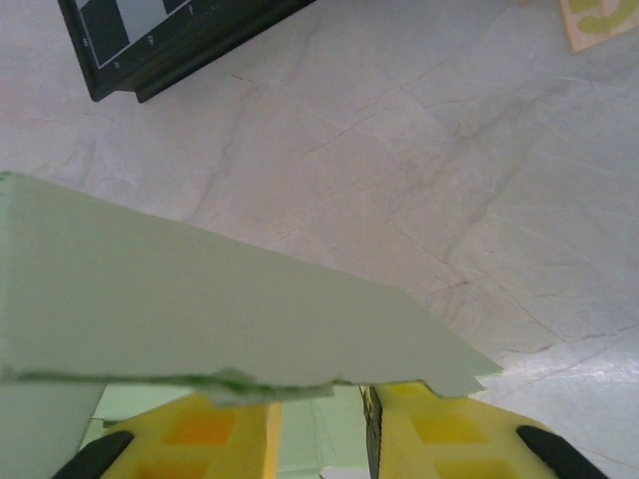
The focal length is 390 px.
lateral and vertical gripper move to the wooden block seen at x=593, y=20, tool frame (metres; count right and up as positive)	0.11, 0.08
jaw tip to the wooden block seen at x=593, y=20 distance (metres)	0.18
